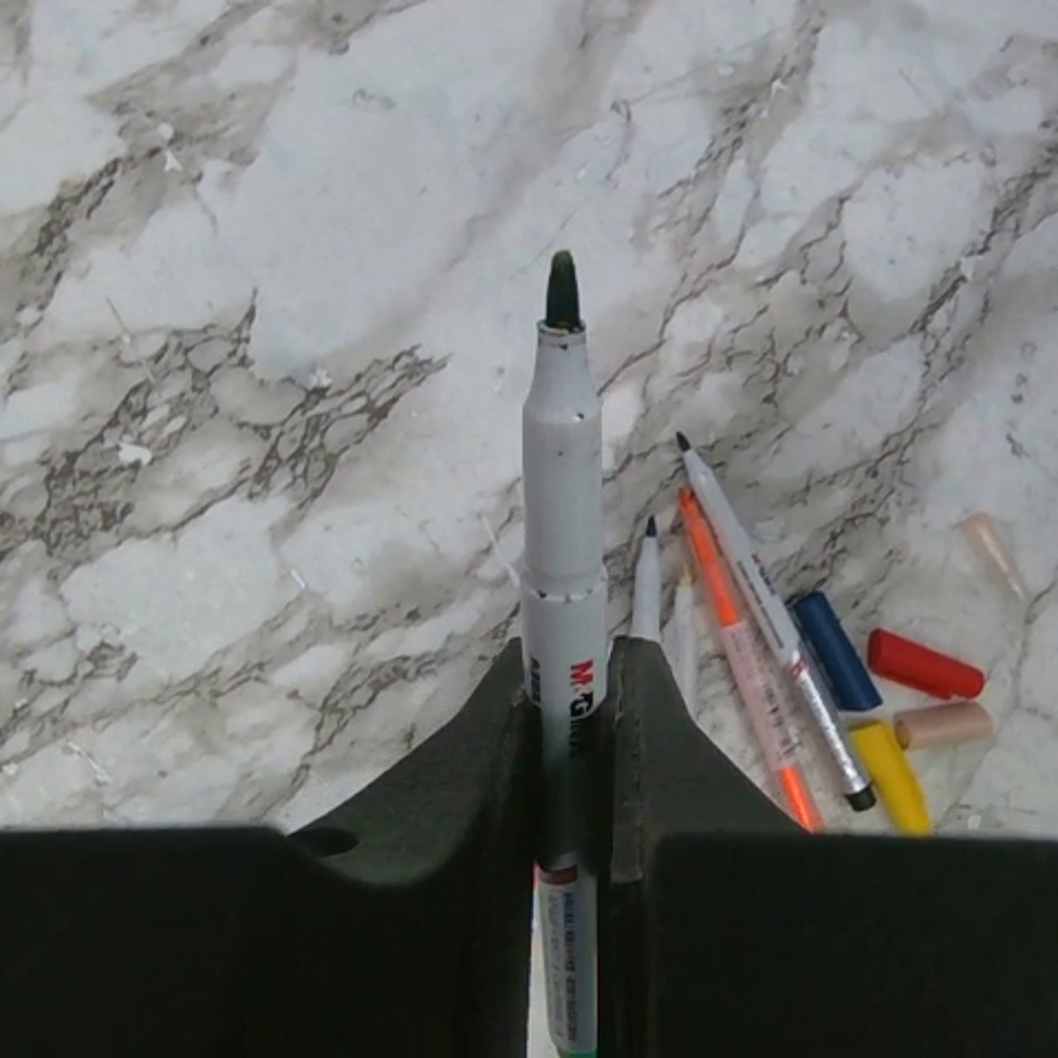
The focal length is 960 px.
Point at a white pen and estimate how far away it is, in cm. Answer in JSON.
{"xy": [732, 538], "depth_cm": 30.3}
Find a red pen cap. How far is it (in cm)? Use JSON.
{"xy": [909, 662], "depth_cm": 31.4}
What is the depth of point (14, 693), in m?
0.257
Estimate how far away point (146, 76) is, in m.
0.276
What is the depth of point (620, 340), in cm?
30.6
